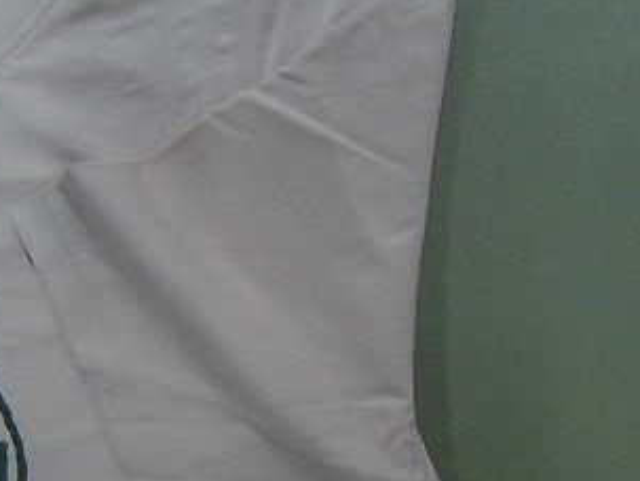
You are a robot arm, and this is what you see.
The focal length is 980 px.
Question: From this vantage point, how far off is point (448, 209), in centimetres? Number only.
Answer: 32.3

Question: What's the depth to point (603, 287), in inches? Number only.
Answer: 12.1

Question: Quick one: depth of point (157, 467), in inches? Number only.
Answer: 13.1

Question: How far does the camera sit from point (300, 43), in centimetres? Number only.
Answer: 34.3

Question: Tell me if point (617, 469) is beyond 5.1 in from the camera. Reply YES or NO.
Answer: YES

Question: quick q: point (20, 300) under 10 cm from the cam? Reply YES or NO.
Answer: NO

